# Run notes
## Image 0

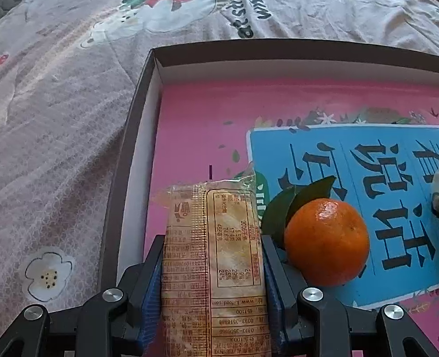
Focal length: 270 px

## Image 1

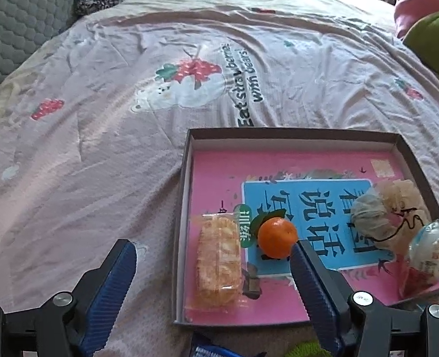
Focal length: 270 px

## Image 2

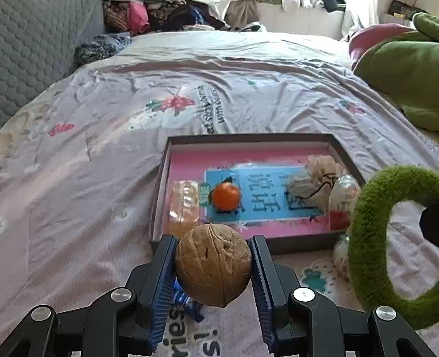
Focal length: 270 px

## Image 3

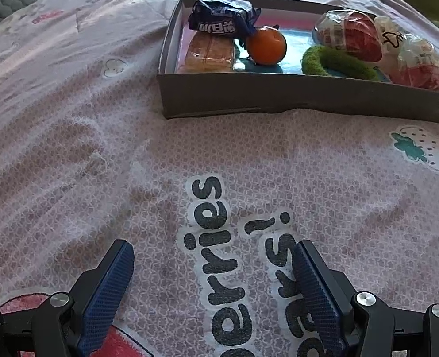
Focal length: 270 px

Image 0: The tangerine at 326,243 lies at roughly 100 mm from the camera.
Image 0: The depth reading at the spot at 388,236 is 126 mm.
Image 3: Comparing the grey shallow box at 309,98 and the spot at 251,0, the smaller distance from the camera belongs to the grey shallow box at 309,98.
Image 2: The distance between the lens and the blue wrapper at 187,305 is 243 mm.
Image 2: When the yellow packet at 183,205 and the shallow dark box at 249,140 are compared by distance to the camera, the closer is the yellow packet.
